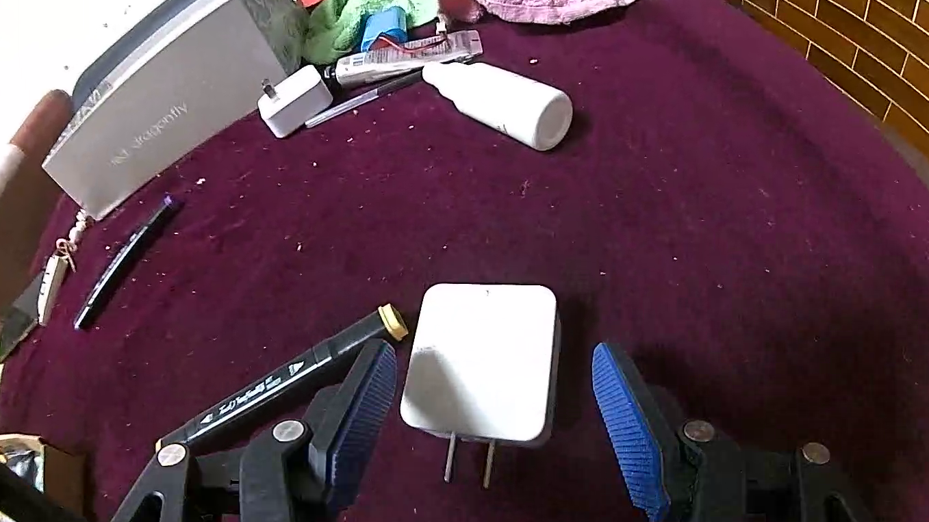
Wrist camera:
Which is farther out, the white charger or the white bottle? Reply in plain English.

Of the white charger and the white bottle, the one with the larger depth is the white bottle.

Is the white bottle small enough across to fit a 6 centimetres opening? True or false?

True.

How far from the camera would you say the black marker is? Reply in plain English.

Measured from the camera, the black marker is 14.6 centimetres away.

